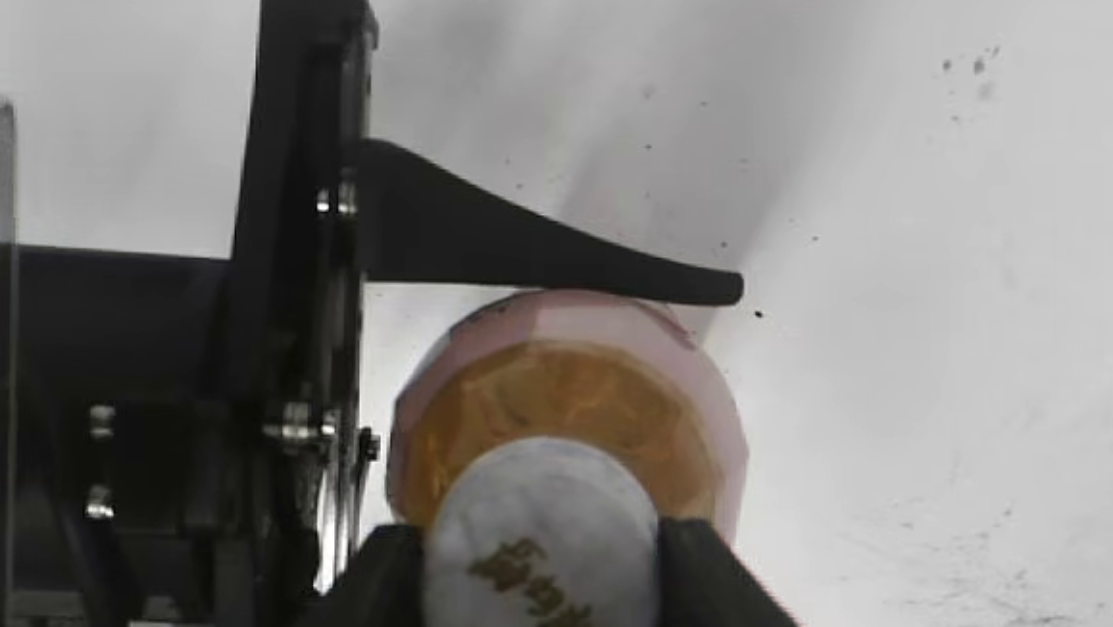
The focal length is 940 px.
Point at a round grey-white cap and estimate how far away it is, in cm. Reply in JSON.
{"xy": [543, 574], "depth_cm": 10.6}
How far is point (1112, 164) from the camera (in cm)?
29.4
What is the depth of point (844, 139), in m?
0.299
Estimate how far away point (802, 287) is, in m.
0.309
